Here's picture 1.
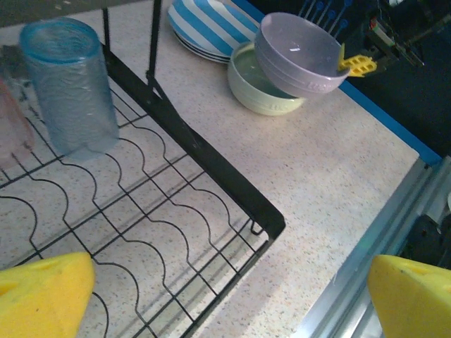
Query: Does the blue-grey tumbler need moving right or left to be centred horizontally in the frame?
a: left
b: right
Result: b
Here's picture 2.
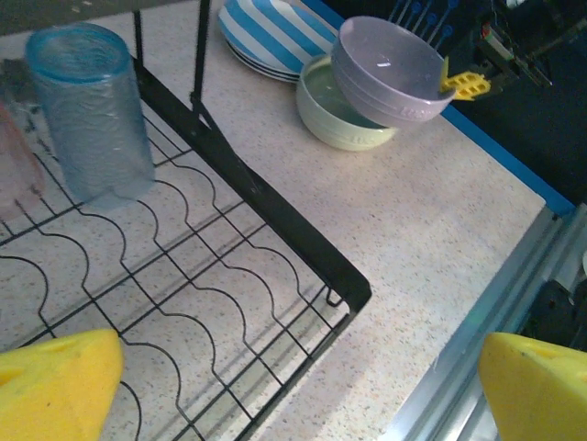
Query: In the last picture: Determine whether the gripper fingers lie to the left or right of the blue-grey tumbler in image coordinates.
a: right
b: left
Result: a
